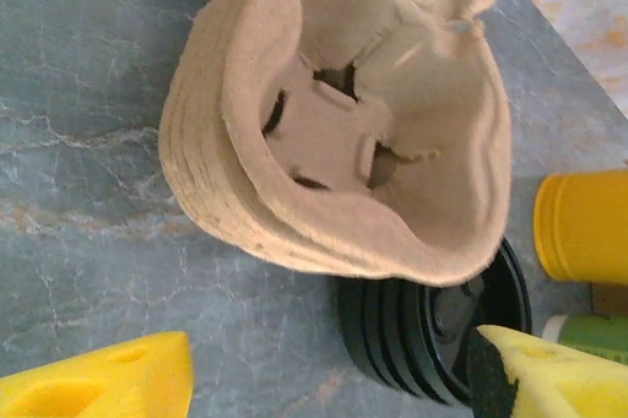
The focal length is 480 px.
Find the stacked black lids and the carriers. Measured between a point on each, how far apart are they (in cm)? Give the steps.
Stacked black lids: pixel (426, 327), depth ~ 19.9 cm
Carriers: pixel (352, 125), depth ~ 19.1 cm
Difference in the image plane ~ 8.8 cm
Depth difference = 19.9 - 19.1 = 0.8 cm
Straight-line distance = sqrt(difference in the image plane**2 + depth difference**2) = sqrt(8.8**2 + 0.8**2) = 8.8 cm
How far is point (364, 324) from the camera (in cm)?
22.3
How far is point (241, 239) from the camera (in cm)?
15.6
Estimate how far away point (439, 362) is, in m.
0.197
